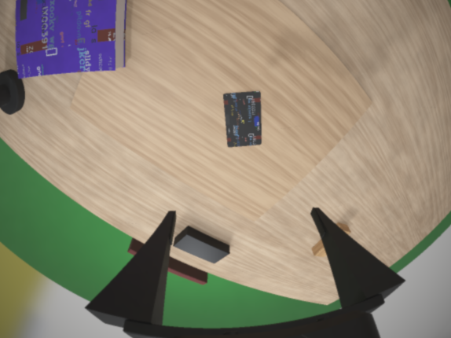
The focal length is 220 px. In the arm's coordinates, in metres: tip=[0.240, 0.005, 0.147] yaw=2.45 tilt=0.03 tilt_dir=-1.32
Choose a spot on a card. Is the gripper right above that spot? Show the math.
Card: pixel (243, 119)
Going straight down, the gripper lands at: (230, 113)
Error right in the picture ≈ 0.019 m
Error up in the picture ≈ -0.009 m
Picture right, in the arm's axes = (cos(yaw), sin(yaw)) = (cos(2.45), sin(2.45)) = (-0.770, 0.638)
Picture up, in the arm's axes = (-sin(yaw), cos(yaw)) = (-0.638, -0.770)
Move = error right × picture right + error up × picture up = 0.019 × (-0.770, 0.638) + (-0.009) × (-0.638, -0.770) = (-0.009, 0.019) m
Goal = tip + move = (0.240, 0.005) + (-0.009, 0.019) = (0.231, 0.024) m
Distance to move = √((-0.009)² + 0.019²) = 0.021 m
Lined up (within 0.02 m)? 0.021 ≥ 0.02, so no
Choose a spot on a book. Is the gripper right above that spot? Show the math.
Book: pixel (73, 26)
Going straight down, the gripper lands at: (230, 113)
Error right in the picture ≈ -0.218 m
Error up in the picture ≈ 0.141 m
Picture right, in the arm's axes = (cos(yaw), sin(yaw)) = (cos(2.45), sin(2.45)) = (-0.770, 0.638)
Picture up, in the arm's axes = (-sin(yaw), cos(yaw)) = (-0.638, -0.770)
Move = error right × picture right + error up × picture up = -0.218 × (-0.770, 0.638) + 0.141 × (-0.638, -0.770) = (0.078, -0.248) m
Goal = tip + move = (0.240, 0.005) + (0.078, -0.248) = (0.318, -0.243) m
Distance to move = √(0.078² + (-0.248)²) = 0.260 m
Lined up (within 0.02 m)? 0.260 ≥ 0.02, so no
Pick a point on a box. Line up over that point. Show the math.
Box: pixel (201, 245)
Going straight down, the gripper lands at: (230, 113)
Error right in the picture ≈ -0.045 m
Error up in the picture ≈ -0.278 m
Picture right, in the arm's axes = (cos(yaw), sin(yaw)) = (cos(2.45), sin(2.45)) = (-0.770, 0.638)
Picture up, in the arm's axes = (-sin(yaw), cos(yaw)) = (-0.638, -0.770)
Move = error right × picture right + error up × picture up = -0.045 × (-0.770, 0.638) + (-0.278) × (-0.638, -0.770) = (0.212, 0.185) m
Goal = tip + move = (0.240, 0.005) + (0.212, 0.185) = (0.452, 0.190) m
Distance to move = √(0.212² + 0.185²) = 0.281 m
Lined up to begin with (within 0.02 m)? 0.281 ≥ 0.02, so no
